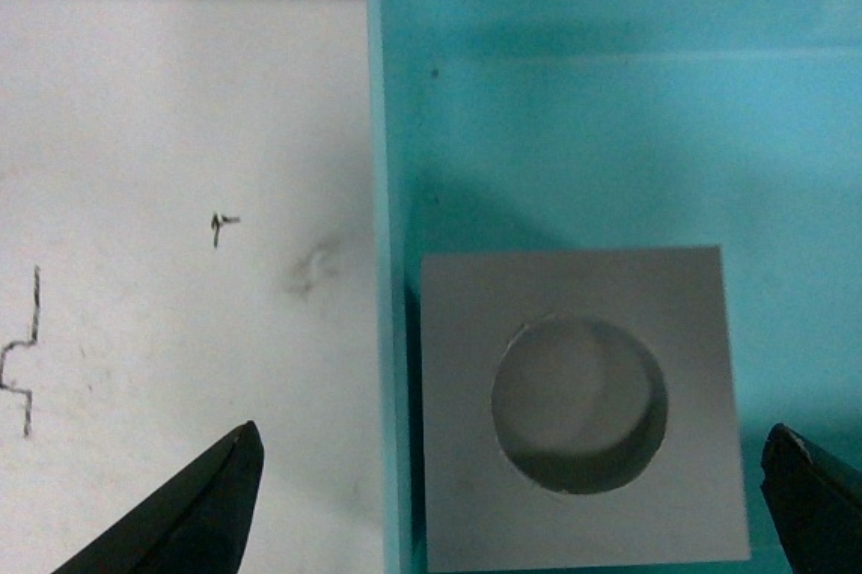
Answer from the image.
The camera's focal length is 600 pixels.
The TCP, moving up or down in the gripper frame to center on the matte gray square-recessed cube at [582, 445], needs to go 5 centimetres down.
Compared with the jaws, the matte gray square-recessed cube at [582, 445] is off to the right.
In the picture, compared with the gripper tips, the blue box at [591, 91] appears higher.
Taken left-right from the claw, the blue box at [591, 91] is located 6 centimetres to the right.
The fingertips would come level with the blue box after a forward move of 20 centimetres.
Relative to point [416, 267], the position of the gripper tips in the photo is lower.
